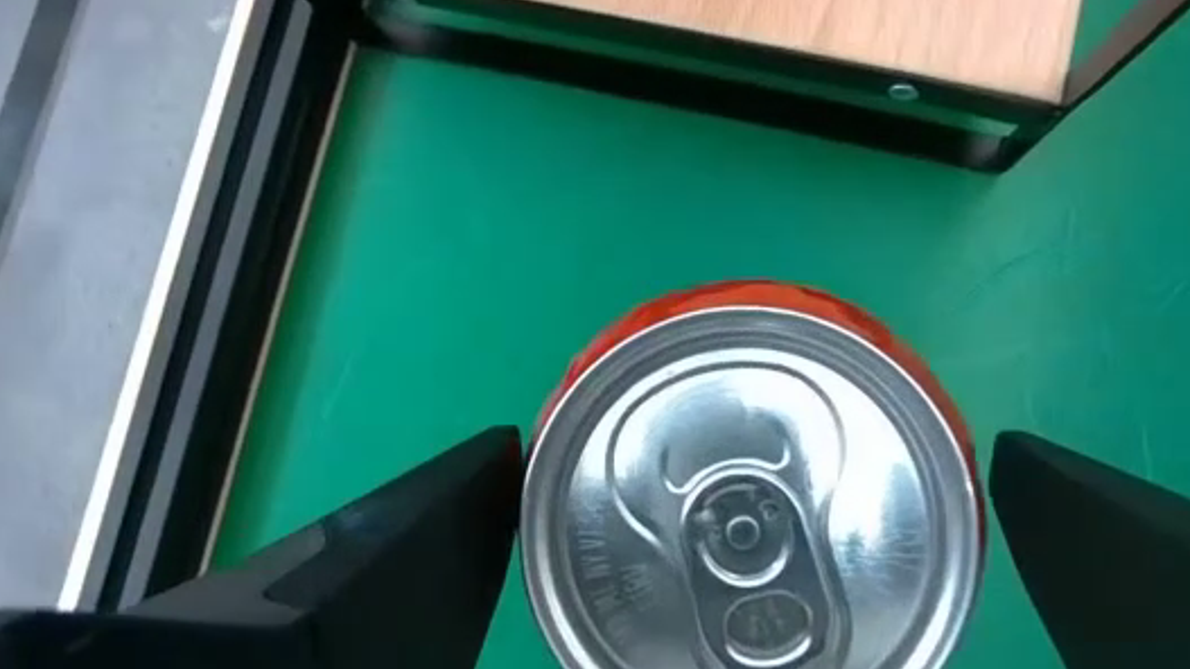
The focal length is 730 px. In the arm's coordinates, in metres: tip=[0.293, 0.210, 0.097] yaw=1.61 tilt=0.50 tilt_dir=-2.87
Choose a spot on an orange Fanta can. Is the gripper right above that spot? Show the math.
Orange Fanta can: pixel (748, 516)
Going straight down, the gripper lands at: (760, 459)
Offset right in the picture ≈ 0.000 m
Offset up in the picture ≈ -0.006 m
Picture right, in the arm's axes = (cos(yaw), sin(yaw)) = (cos(1.61), sin(1.61)) = (-0.039, 0.999)
Picture up, in the arm's axes = (-sin(yaw), cos(yaw)) = (-0.999, -0.039)
Move = offset right * picture right + offset up * picture up = 0.000 * (-0.039, 0.999) + (-0.006) * (-0.999, -0.039) = (0.006, 0.000) m
Target = tip + move = (0.293, 0.210) + (0.006, 0.000) = (0.299, 0.210) m
Distance to move = sqrt(0.006^2 + 0.000^2) = 0.006 m
Lined up (within 0.02 m)? 0.006 < 0.02, so yes
